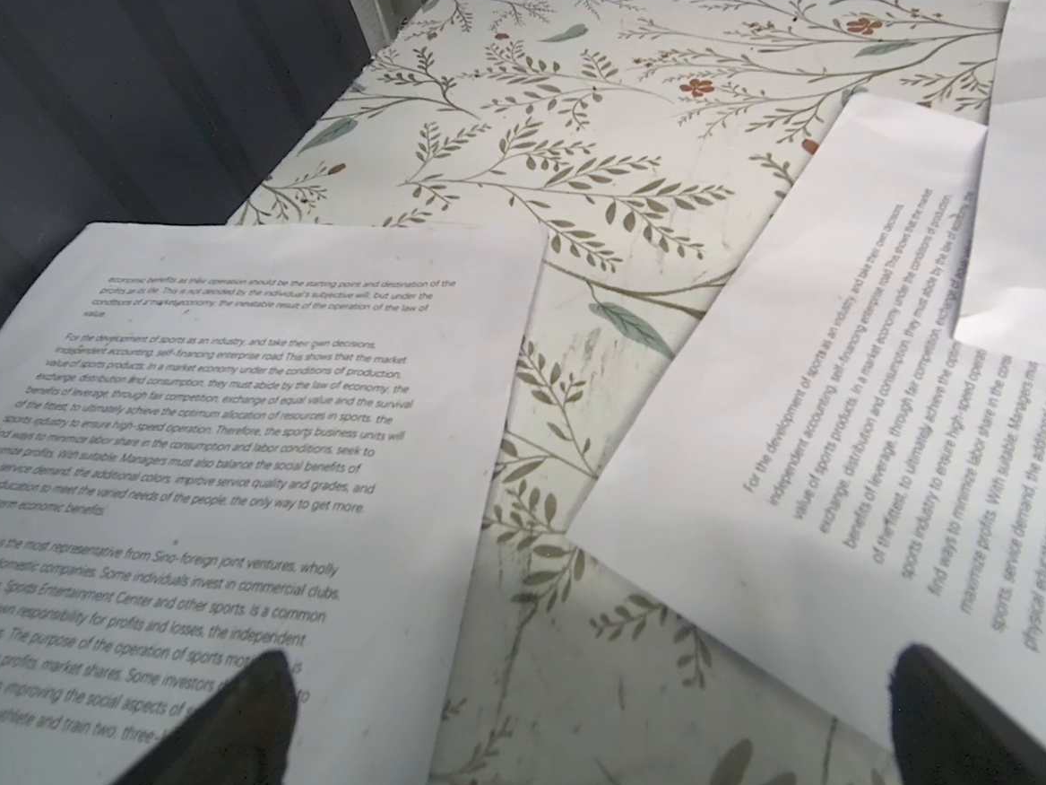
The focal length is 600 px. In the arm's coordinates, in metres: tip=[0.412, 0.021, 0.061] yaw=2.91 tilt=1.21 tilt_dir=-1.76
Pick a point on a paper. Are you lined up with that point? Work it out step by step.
Paper: pixel (193, 481)
Going straight down, the gripper lands at: (614, 752)
Error right in the picture ≈ -0.126 m
Error up in the picture ≈ 0.070 m
Picture right, in the arm's axes = (cos(yaw), sin(yaw)) = (cos(2.91), sin(2.91)) = (-0.973, 0.230)
Picture up, in the arm's axes = (-sin(yaw), cos(yaw)) = (-0.230, -0.973)
Move = error right * picture right + error up * picture up = -0.126 * (-0.973, 0.230) + 0.070 * (-0.230, -0.973) = (0.106, -0.097) m
New position = tip + move = (0.412, 0.021) + (0.106, -0.097) = (0.518, -0.076) m
Distance to move = sqrt(0.106^2 + (-0.097)^2) = 0.144 m
Lined up (within 0.02 m)? 0.144 >= 0.02, so no
